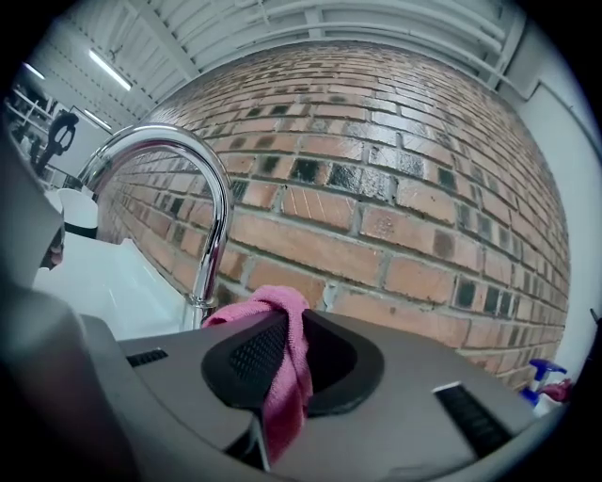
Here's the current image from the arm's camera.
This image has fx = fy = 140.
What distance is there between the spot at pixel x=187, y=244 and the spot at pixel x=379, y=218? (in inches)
13.9
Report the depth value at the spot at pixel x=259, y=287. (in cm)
20.3
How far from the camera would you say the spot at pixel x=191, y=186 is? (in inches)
11.3
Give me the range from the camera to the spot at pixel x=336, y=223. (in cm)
19.8
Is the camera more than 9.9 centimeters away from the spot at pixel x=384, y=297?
yes
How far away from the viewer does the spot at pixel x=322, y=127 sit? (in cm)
24.1
